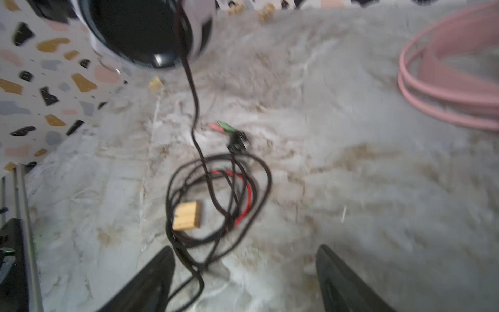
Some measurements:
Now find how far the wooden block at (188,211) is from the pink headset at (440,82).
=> 324 mm
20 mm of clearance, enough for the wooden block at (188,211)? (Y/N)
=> N
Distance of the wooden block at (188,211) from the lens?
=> 227 mm
